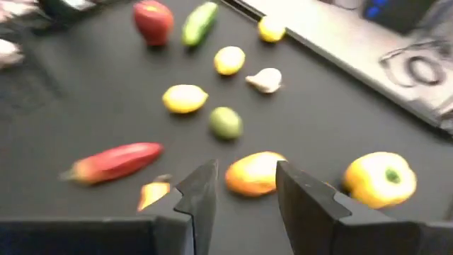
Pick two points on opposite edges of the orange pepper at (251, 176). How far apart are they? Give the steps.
Physical size ≈ 6.6 cm
Edges: (245, 195), (260, 152)
Size in the image = √((260 - 245)² + (195 - 152)²) = 46 px
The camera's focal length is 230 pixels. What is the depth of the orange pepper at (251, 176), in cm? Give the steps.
Distance from the camera = focal length · physical size / size in the image = 230 · 6.6 / 46 = 33.0 cm
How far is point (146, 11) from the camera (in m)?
0.462
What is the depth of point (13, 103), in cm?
42.3
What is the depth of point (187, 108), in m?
0.410
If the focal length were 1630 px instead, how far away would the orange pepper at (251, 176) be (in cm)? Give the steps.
Distance from the camera = focal length · physical size / size in the image = 1630 · 6.6 / 46 = 233.9 cm
